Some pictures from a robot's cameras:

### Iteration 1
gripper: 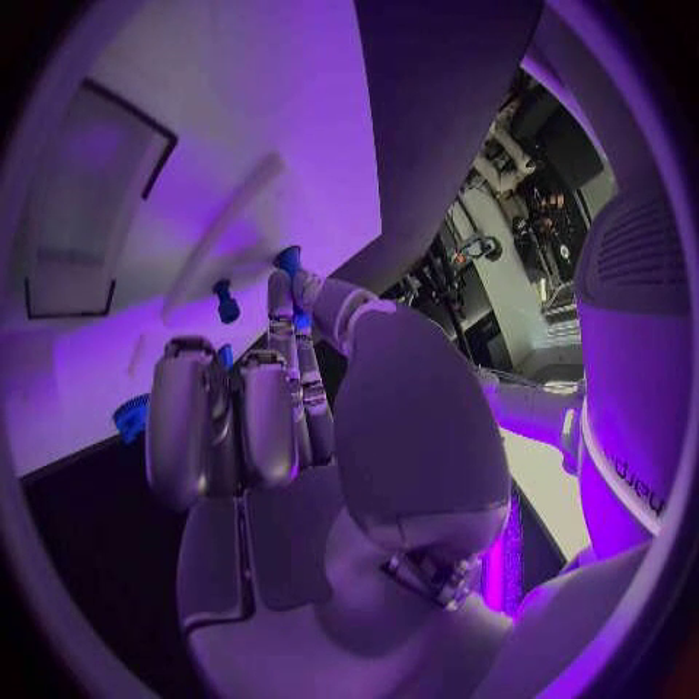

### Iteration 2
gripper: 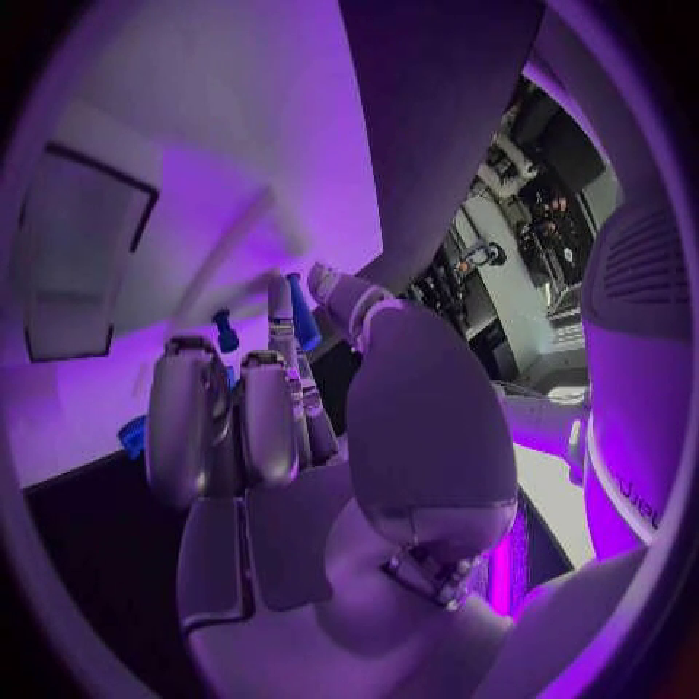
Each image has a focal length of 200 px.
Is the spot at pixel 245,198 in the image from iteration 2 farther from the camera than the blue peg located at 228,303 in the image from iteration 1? No.
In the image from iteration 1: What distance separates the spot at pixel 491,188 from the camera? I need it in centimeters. 192.4 centimeters.
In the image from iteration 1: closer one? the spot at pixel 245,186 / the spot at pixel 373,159 The spot at pixel 245,186.
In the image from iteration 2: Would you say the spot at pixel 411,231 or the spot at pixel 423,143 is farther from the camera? The spot at pixel 411,231.
